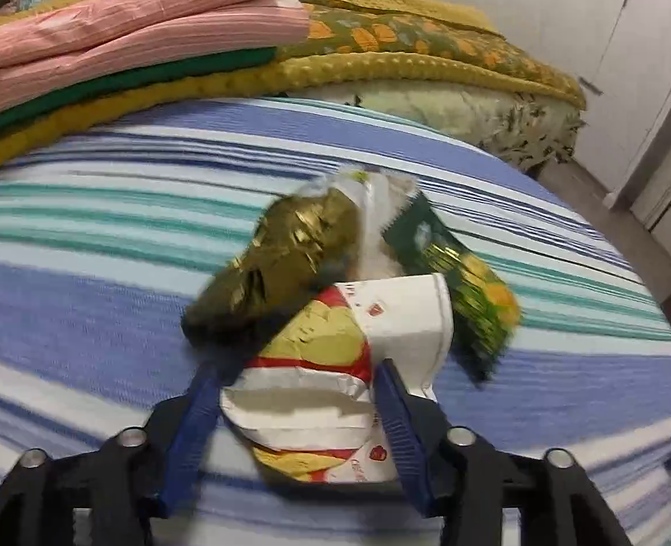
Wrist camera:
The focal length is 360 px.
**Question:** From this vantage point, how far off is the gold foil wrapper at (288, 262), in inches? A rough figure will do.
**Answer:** 5

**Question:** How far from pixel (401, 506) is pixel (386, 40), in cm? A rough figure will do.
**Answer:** 46

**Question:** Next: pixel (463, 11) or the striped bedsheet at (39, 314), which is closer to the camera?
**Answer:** striped bedsheet at (39, 314)

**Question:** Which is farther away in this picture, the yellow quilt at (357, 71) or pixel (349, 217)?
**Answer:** yellow quilt at (357, 71)

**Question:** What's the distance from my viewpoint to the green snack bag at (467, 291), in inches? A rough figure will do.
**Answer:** 6

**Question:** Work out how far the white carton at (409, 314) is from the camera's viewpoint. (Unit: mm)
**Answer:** 123

